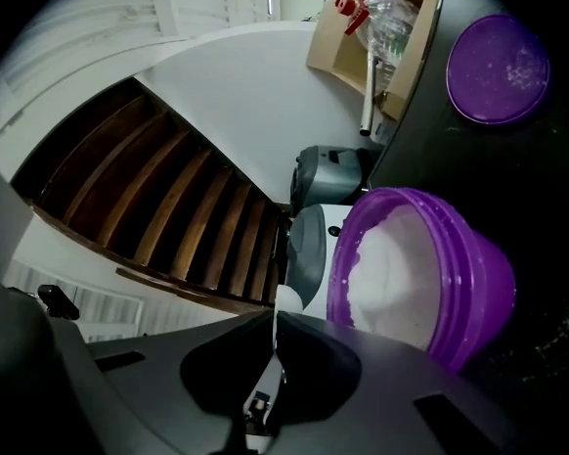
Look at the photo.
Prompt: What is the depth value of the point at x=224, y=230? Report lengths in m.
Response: Its depth is about 1.29 m.

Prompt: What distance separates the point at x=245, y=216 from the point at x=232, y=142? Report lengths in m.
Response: roughly 0.76 m

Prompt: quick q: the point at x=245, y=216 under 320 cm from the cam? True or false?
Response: true

